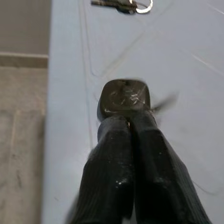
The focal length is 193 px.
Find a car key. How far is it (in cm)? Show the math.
Pixel: (125, 98)
Opposite edges: (99, 102), (148, 90)
Size in the image = √((148 - 99)² + (102 - 90)²) = 50 px
True size ≈ 3.5 cm
Depth = focal length · true size / size in the image = 193 · 3.5 / 50 = 13.5 cm
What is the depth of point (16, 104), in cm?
91.5
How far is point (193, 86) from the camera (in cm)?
15.8
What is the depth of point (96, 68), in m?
0.149
